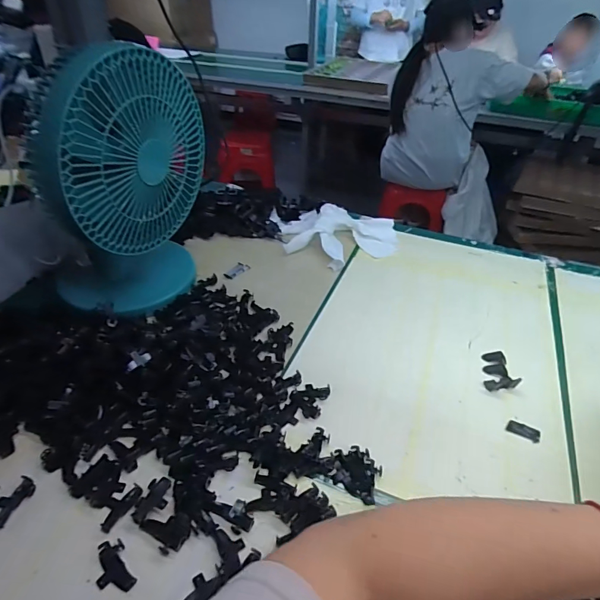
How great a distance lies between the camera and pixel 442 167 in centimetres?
190.6

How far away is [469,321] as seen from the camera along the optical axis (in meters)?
0.607

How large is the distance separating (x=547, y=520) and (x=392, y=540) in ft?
0.323

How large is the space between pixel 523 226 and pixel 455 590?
7.131 ft

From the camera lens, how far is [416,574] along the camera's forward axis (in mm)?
231

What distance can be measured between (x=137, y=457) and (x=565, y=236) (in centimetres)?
219.6

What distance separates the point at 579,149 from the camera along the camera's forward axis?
2169 millimetres

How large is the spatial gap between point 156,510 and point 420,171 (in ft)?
6.186

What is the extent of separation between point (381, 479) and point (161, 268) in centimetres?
45.8

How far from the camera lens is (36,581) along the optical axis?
0.325 meters

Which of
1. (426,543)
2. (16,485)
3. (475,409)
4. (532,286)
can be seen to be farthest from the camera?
(532,286)

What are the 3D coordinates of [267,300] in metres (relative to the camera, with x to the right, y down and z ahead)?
(-0.049, 0.001, 0.622)

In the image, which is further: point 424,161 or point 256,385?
point 424,161

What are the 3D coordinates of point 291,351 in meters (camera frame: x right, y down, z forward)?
(-0.011, 0.068, 0.541)

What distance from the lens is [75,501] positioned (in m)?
0.377

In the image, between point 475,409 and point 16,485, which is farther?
point 475,409

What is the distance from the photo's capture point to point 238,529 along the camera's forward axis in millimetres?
358

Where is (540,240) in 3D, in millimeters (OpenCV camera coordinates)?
(1204, -295, 2036)

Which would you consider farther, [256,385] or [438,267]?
[438,267]

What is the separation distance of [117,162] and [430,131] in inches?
64.89

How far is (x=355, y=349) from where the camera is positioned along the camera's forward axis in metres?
0.552

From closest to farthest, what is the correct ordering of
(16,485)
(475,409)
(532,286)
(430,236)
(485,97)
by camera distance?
(16,485) → (475,409) → (532,286) → (430,236) → (485,97)

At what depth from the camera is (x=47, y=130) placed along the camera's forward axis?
0.389 meters
